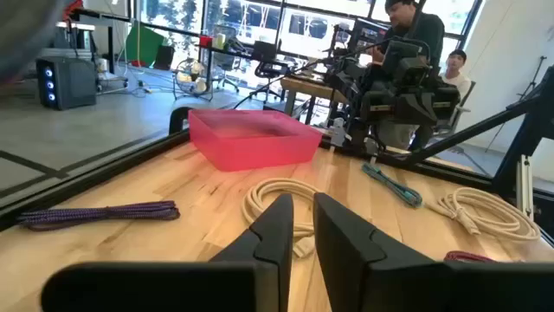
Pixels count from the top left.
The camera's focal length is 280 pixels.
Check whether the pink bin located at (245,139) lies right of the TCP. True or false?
false

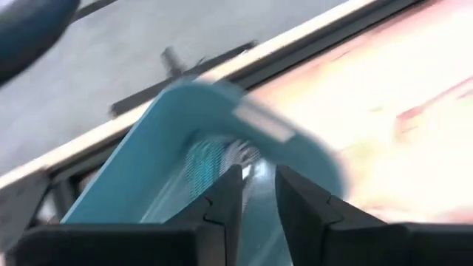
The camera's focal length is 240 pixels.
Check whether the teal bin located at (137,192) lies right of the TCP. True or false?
false

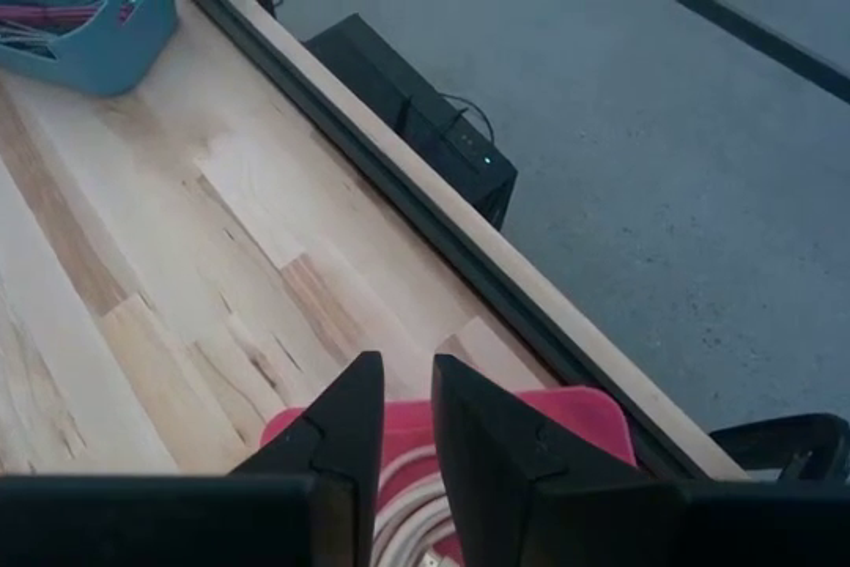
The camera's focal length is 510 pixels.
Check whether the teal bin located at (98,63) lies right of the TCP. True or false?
false

